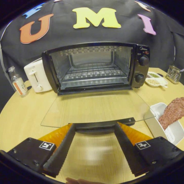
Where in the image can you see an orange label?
[17, 81]

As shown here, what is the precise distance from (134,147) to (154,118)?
0.445 feet

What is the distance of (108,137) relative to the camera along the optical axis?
162 millimetres

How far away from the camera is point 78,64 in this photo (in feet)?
1.418

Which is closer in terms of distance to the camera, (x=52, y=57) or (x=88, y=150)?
(x=88, y=150)

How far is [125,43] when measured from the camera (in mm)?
187

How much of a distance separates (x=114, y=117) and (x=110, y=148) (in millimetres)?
100

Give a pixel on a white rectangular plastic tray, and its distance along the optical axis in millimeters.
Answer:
(154, 120), 146 millimeters

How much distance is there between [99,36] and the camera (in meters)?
0.444

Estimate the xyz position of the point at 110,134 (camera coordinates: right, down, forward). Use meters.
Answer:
(0.044, 0.117, 0.167)

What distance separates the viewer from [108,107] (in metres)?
0.243

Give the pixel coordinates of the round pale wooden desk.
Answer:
(16,117)

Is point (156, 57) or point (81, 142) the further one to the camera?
point (156, 57)

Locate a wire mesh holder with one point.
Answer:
[173,74]

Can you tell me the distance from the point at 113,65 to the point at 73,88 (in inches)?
10.08

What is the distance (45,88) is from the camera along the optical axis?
0.326 meters

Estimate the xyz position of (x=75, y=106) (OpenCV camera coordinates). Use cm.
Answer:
(-5.3, 5.2, 25.3)

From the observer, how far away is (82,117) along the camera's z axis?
0.218m

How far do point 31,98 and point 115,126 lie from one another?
0.375m

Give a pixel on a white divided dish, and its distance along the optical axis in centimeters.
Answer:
(156, 79), 32.9 centimeters

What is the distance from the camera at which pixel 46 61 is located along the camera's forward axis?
20.8 centimetres

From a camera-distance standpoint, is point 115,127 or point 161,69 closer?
point 115,127

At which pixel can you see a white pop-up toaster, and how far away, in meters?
(38, 75), 0.281 meters
